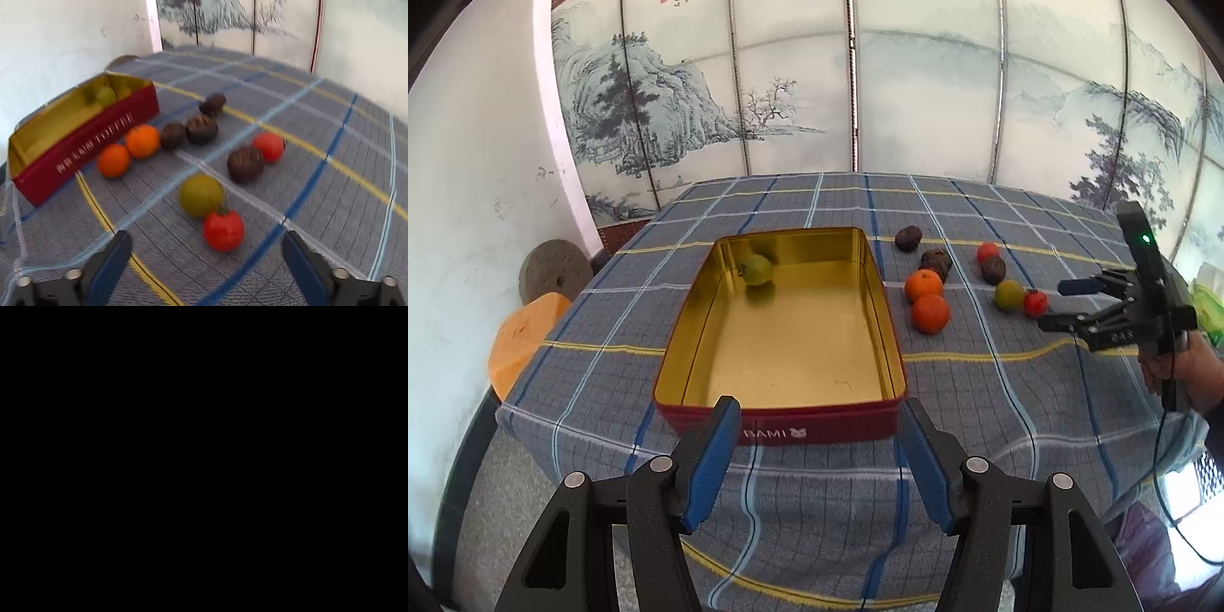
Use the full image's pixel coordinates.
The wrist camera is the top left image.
(1) How wide is the red tomato at (223, 230) where the fingers would close on it?
A. 30 millimeters B. 53 millimeters
Solution: A.
(2) Could you check which is nearer to the camera, the red tomato at (223, 230) or the cloth at (352, 184)?
A. the red tomato B. the cloth
Solution: A.
(3) what is distance of the olive-green fruit at (201, 195) to the camera
A. 277 millimeters B. 146 millimeters
Solution: B.
(4) How far from the red tomato at (223, 230) is the olive-green fruit at (201, 195)?
A. 19 millimeters B. 32 millimeters
Solution: B.
